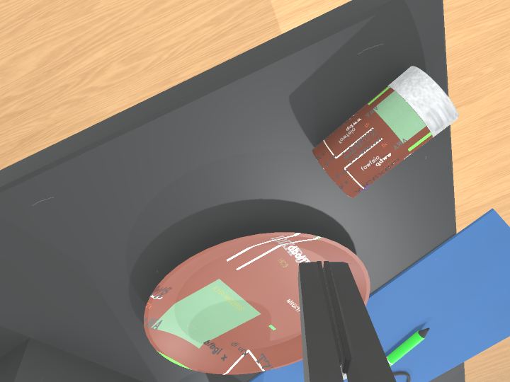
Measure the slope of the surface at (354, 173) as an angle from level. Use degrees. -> 16
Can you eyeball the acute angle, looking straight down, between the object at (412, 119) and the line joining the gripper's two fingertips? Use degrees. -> 42
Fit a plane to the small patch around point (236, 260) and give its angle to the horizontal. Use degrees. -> 0
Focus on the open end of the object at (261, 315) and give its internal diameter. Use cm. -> 16
